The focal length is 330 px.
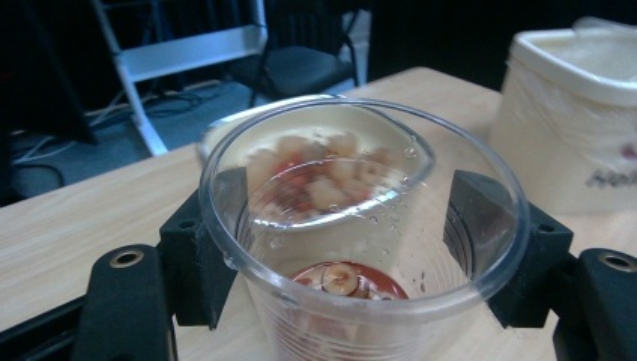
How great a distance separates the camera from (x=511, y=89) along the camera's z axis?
14.62 inches

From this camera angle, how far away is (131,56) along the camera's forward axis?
1562mm

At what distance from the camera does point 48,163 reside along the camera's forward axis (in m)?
1.471

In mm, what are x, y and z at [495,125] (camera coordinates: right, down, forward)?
(226, -71, 417)

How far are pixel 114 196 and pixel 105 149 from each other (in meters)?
1.421

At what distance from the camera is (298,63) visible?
121.8 cm

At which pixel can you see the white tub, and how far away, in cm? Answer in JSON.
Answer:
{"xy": [577, 128], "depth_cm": 29.7}

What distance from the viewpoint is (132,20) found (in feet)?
5.296

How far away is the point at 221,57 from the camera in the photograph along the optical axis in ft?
5.975

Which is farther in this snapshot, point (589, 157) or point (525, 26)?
point (525, 26)

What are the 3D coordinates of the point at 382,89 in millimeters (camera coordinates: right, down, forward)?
(118, -170, 606)

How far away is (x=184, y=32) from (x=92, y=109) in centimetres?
65.9

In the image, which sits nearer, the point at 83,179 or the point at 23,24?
the point at 23,24

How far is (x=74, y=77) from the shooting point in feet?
5.484

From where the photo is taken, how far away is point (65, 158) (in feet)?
4.922

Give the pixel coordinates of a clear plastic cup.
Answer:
[361, 300]

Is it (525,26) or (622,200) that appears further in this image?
(525,26)

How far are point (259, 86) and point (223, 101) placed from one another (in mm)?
958

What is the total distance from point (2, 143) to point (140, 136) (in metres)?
0.529
